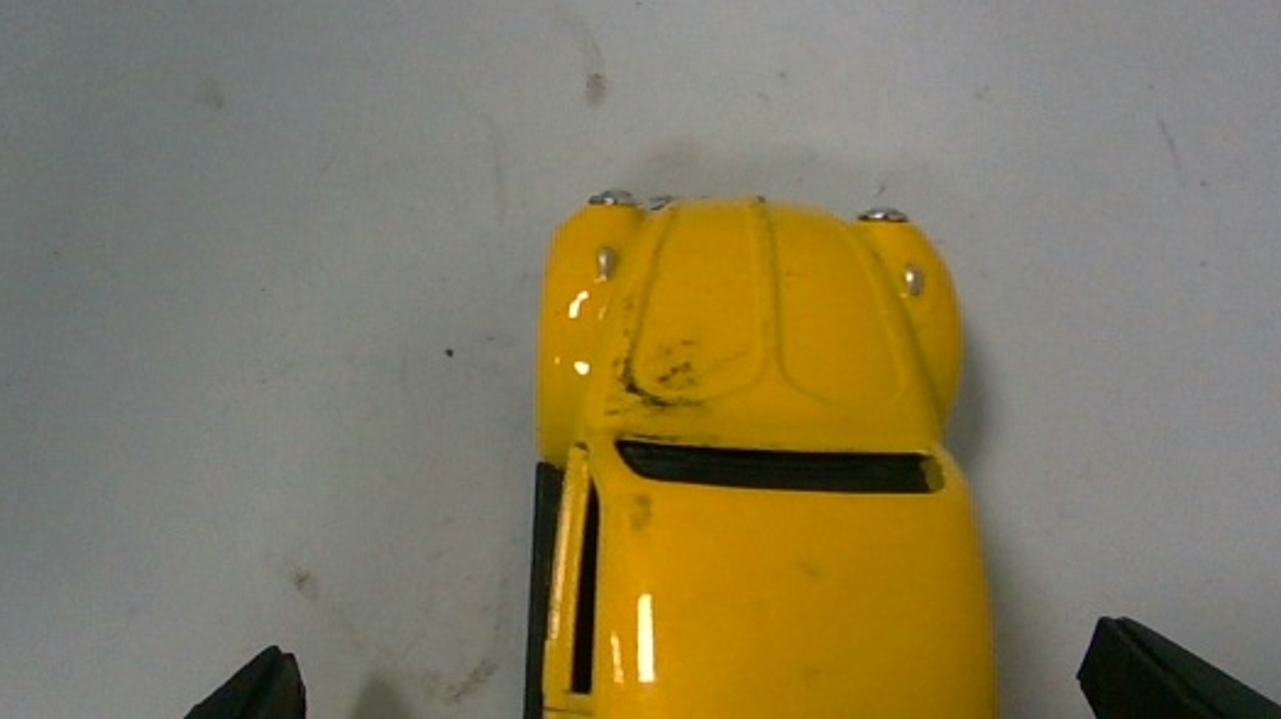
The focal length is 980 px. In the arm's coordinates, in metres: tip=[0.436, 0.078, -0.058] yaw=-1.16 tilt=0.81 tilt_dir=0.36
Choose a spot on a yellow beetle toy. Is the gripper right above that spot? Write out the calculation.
Yellow beetle toy: at (773, 622)
Where the gripper would land: (651, 655)
Offset right in the picture ≈ 0.007 m
Offset up in the picture ≈ 0.002 m
Picture right, in the arm's axes = (cos(yaw), sin(yaw)) = (cos(-1.16), sin(-1.16)) = (0.399, -0.917)
Picture up, in the arm's axes = (-sin(yaw), cos(yaw)) = (0.917, 0.399)
Move = offset right * picture right + offset up * picture up = 0.007 * (0.399, -0.917) + 0.002 * (0.917, 0.399) = (0.005, -0.006) m
Goal = tip + move = (0.436, 0.078) + (0.005, -0.006) = (0.441, 0.072) m
Distance to move = sqrt(0.005^2 + (-0.006)^2) = 0.008 m
Lined up (within 0.02 m)? 0.008 < 0.02, so yes
